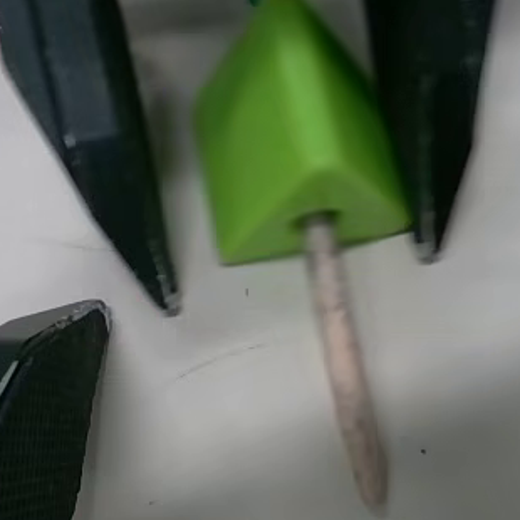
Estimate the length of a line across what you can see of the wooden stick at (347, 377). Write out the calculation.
Physical size ≈ 4.4 cm
Edge pixels: (312, 215), (376, 510)
Size in pixels = √((376 − 312)² + (510 − 215)²) = 302 px
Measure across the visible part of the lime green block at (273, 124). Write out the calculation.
Physical size ≈ 2.9 cm
Edge pixels: (198, 140), (374, 105)
Size in pixels = √((374 − 198)² + (140 − 105)²) = 179 px
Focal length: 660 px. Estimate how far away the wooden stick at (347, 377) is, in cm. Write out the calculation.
Depth = focal length × physical size ÷ size in pixels = 660 × 4.4 ÷ 302 = 9.6 cm
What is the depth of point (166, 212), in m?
0.110
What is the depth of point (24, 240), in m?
0.109
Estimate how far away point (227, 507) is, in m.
0.096
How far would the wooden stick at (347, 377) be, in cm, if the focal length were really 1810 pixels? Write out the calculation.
Depth = focal length × physical size ÷ size in pixels = 1810 × 4.4 ÷ 302 = 26.4 cm
